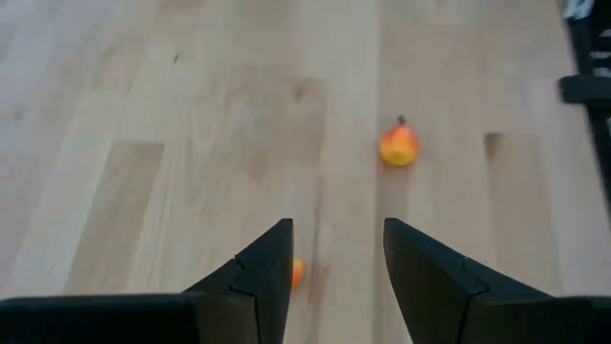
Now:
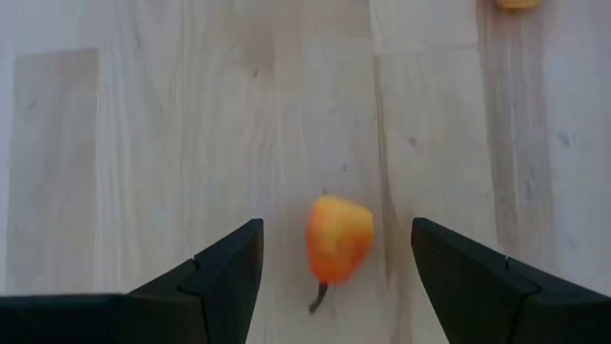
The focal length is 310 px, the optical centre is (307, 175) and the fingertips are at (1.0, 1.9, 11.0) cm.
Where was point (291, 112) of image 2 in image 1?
[268, 203]
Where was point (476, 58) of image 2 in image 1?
[373, 186]
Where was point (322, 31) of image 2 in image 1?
[292, 160]
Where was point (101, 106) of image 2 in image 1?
[158, 179]
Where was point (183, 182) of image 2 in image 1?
[198, 236]
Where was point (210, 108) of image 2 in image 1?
[222, 194]
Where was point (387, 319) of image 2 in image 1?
[304, 329]
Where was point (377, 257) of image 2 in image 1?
[304, 290]
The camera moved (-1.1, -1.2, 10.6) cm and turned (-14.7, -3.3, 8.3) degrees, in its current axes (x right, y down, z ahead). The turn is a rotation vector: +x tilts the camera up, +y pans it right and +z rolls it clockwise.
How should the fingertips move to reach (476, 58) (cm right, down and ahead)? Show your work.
Same point in image 1: (373, 186)
Lens distortion: small
Corrected for the turn = (373, 186) rotated by (14.7, 3.3, -8.3) degrees = (389, 94)
Disparity in x = 389 - 476 = -87 px
Pixels from centre = 389 - 307 = 82 px
Depth = (focal length * move right - pixels from centre * move ahead) / disparity = (310 * (-1.1) - 82 * 10.6) / (-87) = (-341 - 869.2) / (-87) = -1210.2 / (-87) = 13.9 cm
Right of the camera = (x - centre x) * depth / focal length = (476 - 307) * 13.9 / 310 = 7.6 cm
Down from the camera = (y - centre y) * depth / focal length = (58 - 175) * 13.9 / 310 = -5.2 cm
From the fingertips = (right, down, depth) - fingertips = (7.6, -5.2, 13.9) - (1.0, 1.9, 11.0) = (6.6, -7.1, 2.9) cm
Is that point where the fingertips would close? no
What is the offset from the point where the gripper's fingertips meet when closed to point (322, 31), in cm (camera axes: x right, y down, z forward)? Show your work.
Same point in image 1: (292, 160)
Lens distortion: small
Corrected for the turn = (292, 160) rotated by (14.7, 3.3, -8.3) degrees = (302, 79)
Disparity in y = 79 - 31 = 48 px
Pixels from centre = 79 - 175 = -96 px
Depth = (focal length * move down - pixels from centre * move ahead) / disparity = (310 * (-1.2) - (-96) * 10.6) / 48 = (-372 - (-1017.6)) / 48 = 645.6 / 48 = 13.5 cm
Right of the camera = (x - centre x) * depth / focal length = (322 - 307) * 13.5 / 310 = 0.7 cm
Down from the camera = (y - centre y) * depth / focal length = (31 - 175) * 13.5 / 310 = -6.3 cm
From the fingertips = (right, down, depth) - fingertips = (0.7, -6.3, 13.5) - (1.0, 1.9, 11.0) = (-0.3, -8.2, 2.5) cm
Is that point where the fingertips would close? no
